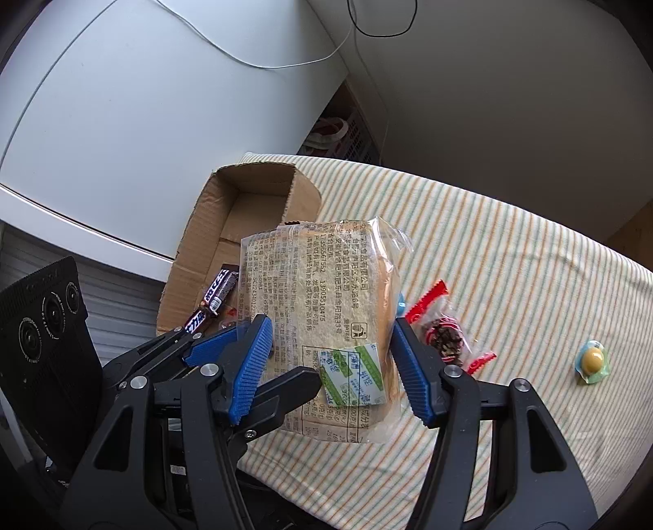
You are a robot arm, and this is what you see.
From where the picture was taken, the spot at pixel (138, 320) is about 0.452m away.
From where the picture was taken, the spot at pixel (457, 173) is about 0.719m away.
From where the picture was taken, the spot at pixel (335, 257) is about 0.107m away.
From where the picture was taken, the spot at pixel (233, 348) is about 0.087m away.
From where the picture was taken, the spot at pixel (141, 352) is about 0.121m away.
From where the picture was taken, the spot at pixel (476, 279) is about 0.198m away.
